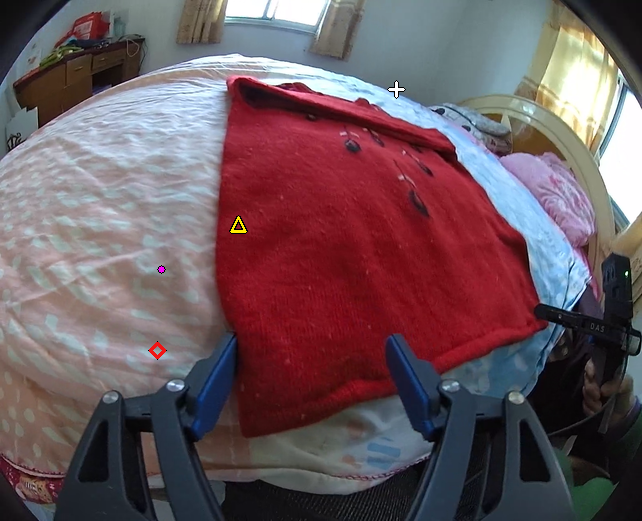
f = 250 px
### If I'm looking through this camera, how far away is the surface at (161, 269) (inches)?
~4.2 inches

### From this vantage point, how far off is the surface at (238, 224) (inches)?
~5.2 inches

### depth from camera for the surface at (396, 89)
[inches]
~71.9 inches

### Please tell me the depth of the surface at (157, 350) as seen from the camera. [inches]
~3.5 inches

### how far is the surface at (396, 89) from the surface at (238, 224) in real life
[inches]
~103.1 inches

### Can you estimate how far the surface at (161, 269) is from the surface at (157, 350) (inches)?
~1.6 inches

